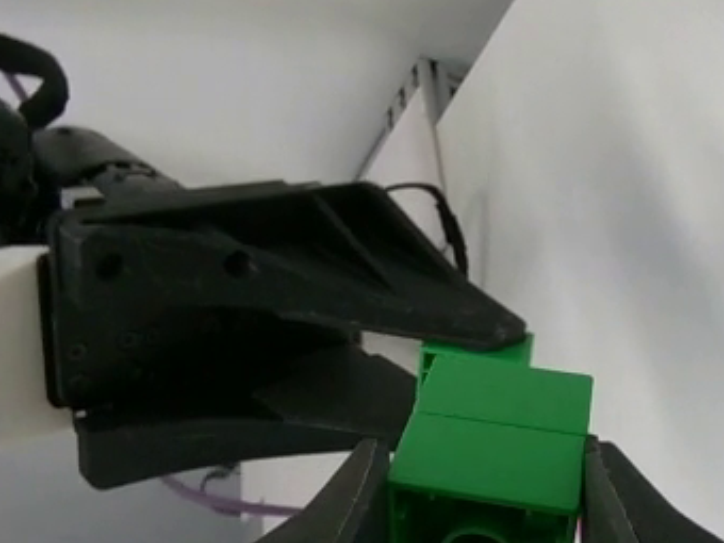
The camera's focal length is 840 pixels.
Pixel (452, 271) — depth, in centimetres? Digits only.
26.1

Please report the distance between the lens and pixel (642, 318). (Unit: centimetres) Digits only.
45.6

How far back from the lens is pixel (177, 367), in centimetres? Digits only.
26.9

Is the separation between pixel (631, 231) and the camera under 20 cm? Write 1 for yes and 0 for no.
0

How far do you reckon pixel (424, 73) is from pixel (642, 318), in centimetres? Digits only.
45.5

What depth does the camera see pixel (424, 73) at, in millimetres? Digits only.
843

